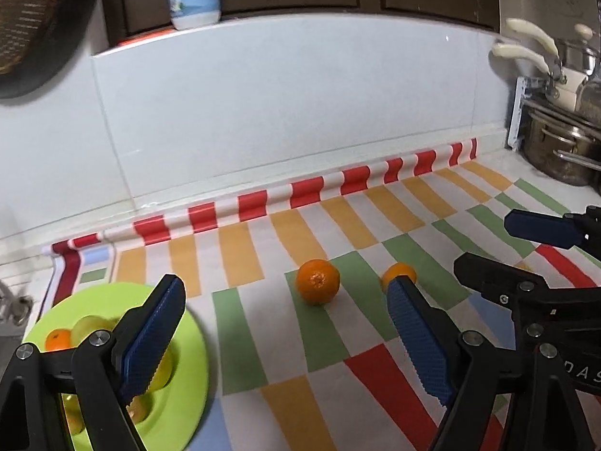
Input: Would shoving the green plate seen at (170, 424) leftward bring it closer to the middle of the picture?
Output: No.
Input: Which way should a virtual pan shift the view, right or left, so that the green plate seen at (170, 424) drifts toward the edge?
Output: Right.
